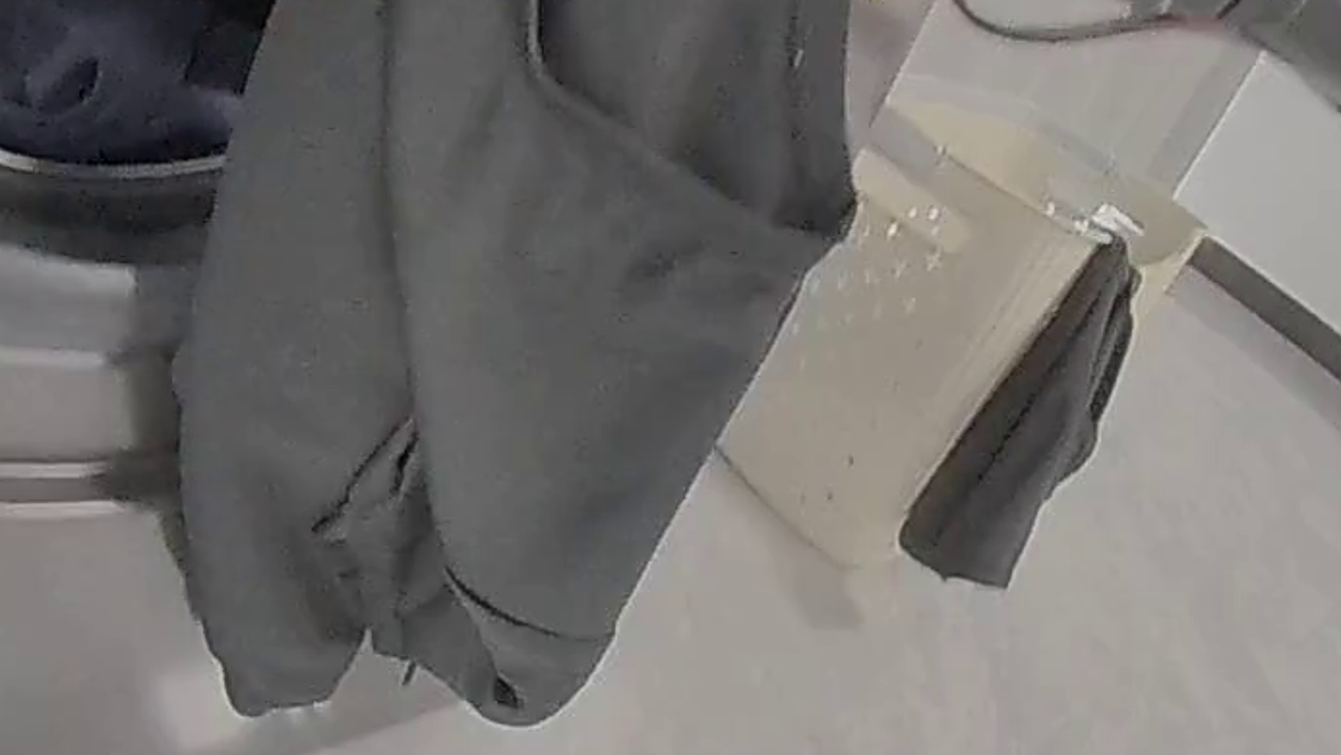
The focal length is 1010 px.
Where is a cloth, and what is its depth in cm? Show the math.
Pixel: (970, 525)
Opposite edges: (940, 575), (1135, 273)
Span in the image = √((1135 − 940)² + (575 − 273)²) = 359 px
Real span ≈ 26.4 cm
Distance = focal length × real span ÷ span in the image = 1010 × 26.4 ÷ 359 = 74.3 cm
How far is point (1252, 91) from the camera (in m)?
2.155
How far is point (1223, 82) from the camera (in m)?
2.128
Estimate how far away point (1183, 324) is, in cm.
192.0
